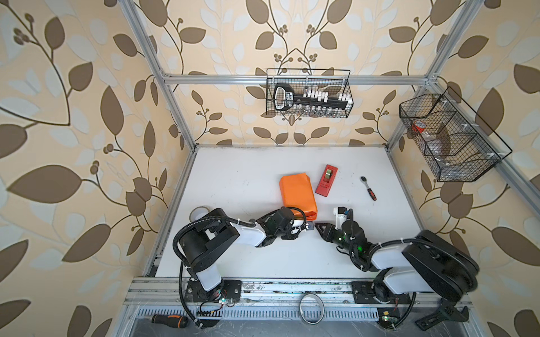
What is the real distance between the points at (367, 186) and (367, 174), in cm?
8.7
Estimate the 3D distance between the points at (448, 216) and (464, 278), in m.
0.515
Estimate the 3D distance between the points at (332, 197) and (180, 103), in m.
0.900
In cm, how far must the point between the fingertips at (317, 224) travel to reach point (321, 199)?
15.9
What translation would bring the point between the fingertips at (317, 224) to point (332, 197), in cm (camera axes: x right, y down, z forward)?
9.6, -10.1, 12.0
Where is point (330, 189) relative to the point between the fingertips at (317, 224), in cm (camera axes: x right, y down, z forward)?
9.2, -13.4, 14.9
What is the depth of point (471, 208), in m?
0.743
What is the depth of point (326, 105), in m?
0.856
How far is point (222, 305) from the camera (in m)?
0.730
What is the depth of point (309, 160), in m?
1.196
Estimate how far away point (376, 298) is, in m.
0.732
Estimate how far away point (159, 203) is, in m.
0.957
